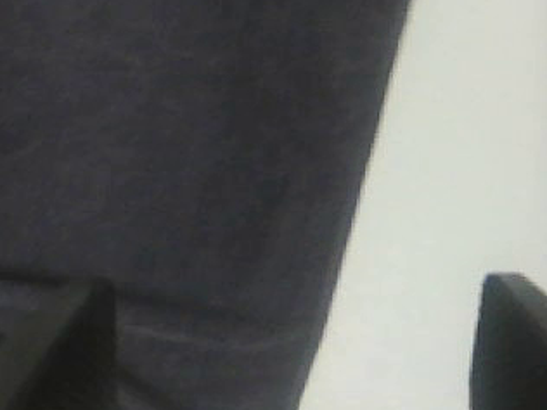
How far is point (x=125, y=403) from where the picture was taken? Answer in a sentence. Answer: The range from the camera to point (x=125, y=403) is 16.9 inches.
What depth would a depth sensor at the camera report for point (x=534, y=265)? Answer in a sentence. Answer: From the lens, point (x=534, y=265) is about 14.8 inches away.
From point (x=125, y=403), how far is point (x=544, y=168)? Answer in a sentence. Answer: The distance separating point (x=125, y=403) and point (x=544, y=168) is roughly 8.8 inches.
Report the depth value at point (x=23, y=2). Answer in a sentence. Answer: Point (x=23, y=2) appears at a camera distance of 16.7 inches.
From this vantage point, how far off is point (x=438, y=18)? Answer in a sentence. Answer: From where the picture was taken, point (x=438, y=18) is about 14.8 inches away.
